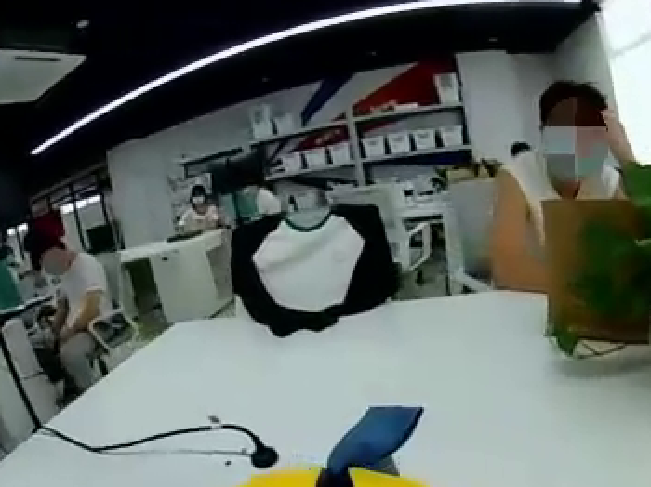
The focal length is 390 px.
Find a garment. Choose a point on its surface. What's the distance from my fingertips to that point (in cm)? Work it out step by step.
Where the fingertips would meet: at (369, 450), depth ≈ 12.8 cm
Garment: at (300, 277), depth ≈ 108.8 cm
Forward = object depth - fingertip depth = 108.8 - 12.8 = 96.0 cm
Right of the fingertips ≈ -11.1 cm
Down from the fingertips ≈ -9.0 cm
Total distance = √(forward² + right² + down²) = √(96.0² + (-11.1)² + (-9.0)²) = 97.1 cm
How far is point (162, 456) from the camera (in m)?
0.516
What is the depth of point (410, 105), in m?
4.451
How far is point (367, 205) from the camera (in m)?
1.063
